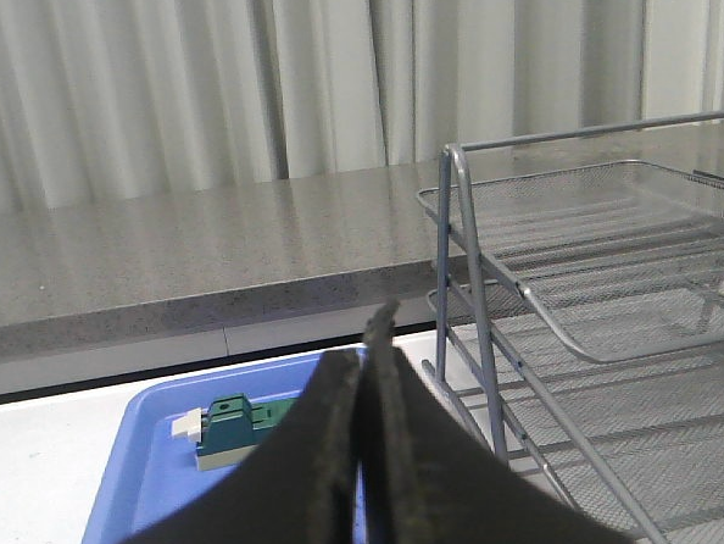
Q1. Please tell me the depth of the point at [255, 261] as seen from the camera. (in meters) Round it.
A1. 0.77 m

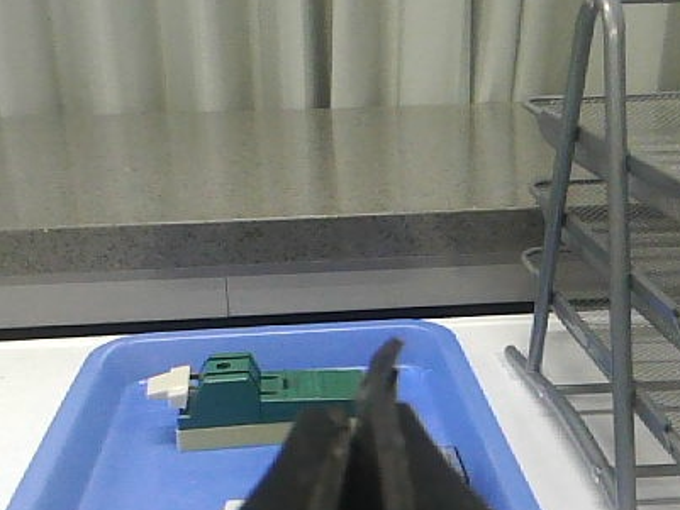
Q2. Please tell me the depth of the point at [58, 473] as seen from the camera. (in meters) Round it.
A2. 0.46 m

